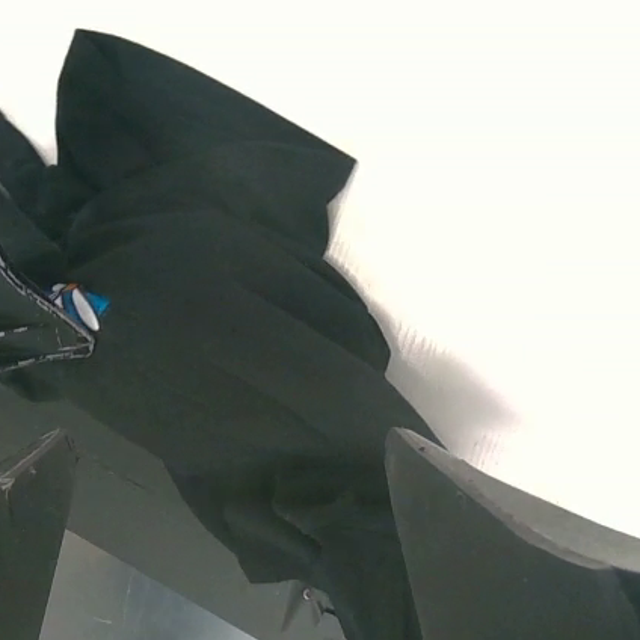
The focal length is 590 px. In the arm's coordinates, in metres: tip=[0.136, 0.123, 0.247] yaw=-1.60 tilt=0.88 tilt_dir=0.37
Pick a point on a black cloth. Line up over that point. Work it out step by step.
Black cloth: pixel (240, 358)
Going straight down, the gripper lands at: (398, 366)
Error right in the image ≈ -0.090 m
Error up in the image ≈ 0.004 m
Image right, in the arm's axes = (cos(yaw), sin(yaw)) = (cos(-1.60), sin(-1.60)) = (-0.029, -1.000)
Image up, in the arm's axes = (-sin(yaw), cos(yaw)) = (1.000, -0.029)
Move = error right · image right + error up · image up = -0.090 · (-0.029, -1.000) + 0.004 · (1.000, -0.029) = (0.007, 0.090) m
Goal = tip + move = (0.136, 0.123) + (0.007, 0.090) = (0.143, 0.213) m
Length of the move = √(0.007² + 0.090²) = 0.090 m
Already lined up (within 0.02 m)? 0.090 ≥ 0.02, so no
